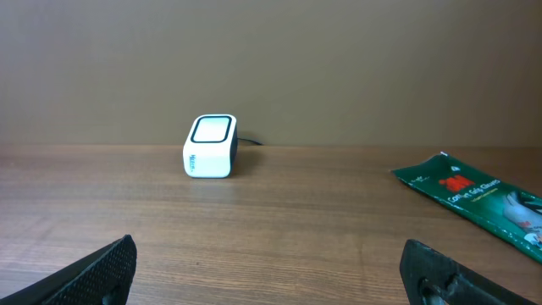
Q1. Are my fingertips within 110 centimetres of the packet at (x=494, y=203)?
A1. Yes.

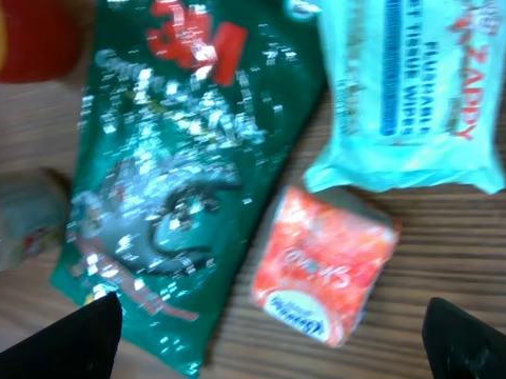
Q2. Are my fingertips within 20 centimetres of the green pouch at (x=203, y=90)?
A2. Yes.

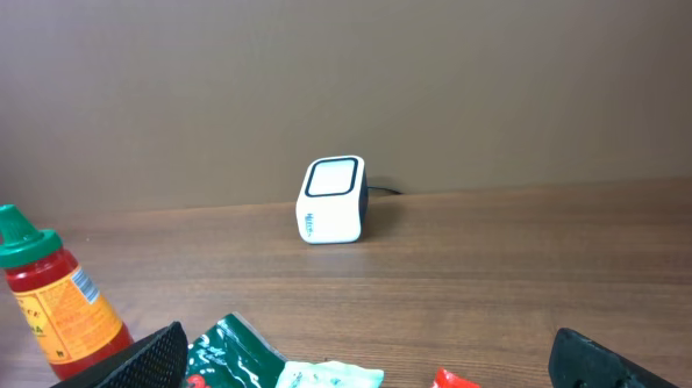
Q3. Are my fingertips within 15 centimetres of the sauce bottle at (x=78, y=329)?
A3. No.

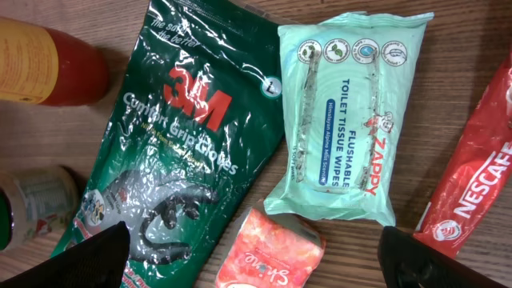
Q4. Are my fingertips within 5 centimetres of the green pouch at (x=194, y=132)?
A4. No.

